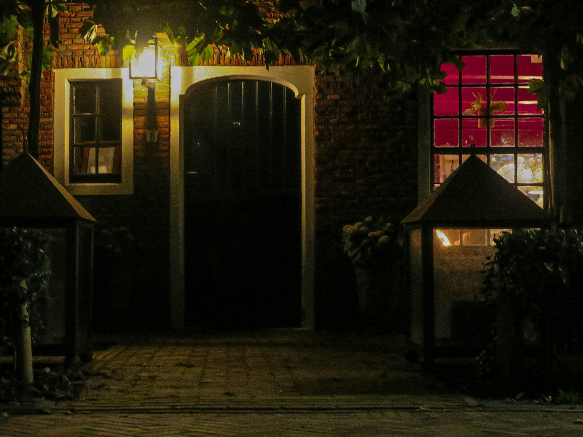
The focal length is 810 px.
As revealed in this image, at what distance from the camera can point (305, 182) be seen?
11056 mm

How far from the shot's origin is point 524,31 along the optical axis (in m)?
6.47

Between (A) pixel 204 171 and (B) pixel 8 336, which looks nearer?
(B) pixel 8 336

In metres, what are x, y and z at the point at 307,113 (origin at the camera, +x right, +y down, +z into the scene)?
(0.22, -1.45, 11.12)

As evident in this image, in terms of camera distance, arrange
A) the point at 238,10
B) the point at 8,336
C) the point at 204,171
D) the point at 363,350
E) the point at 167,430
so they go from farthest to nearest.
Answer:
the point at 204,171
the point at 363,350
the point at 238,10
the point at 8,336
the point at 167,430

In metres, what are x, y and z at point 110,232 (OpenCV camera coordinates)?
(-2.39, 0.18, 10.57)

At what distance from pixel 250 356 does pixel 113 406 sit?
297cm

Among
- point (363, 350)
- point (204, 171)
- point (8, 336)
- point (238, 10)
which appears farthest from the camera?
point (204, 171)

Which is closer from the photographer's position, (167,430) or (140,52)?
(167,430)

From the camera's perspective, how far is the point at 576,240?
5.96 m

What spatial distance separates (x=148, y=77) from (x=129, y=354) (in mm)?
4050

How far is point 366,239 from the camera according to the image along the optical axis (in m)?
10.4

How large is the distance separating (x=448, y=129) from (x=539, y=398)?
6074 millimetres

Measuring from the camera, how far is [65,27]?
11.0m

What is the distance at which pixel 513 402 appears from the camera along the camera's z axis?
5.64 meters

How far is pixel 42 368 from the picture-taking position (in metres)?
6.95

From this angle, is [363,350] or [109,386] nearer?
[109,386]

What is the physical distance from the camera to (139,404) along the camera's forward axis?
5493 mm

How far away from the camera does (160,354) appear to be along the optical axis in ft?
27.4

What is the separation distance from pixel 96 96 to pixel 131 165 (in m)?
1.15

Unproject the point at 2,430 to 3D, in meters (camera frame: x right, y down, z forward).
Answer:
(-1.70, 1.25, 4.67)

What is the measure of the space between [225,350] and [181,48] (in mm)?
4430

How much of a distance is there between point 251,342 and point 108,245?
2.27 m
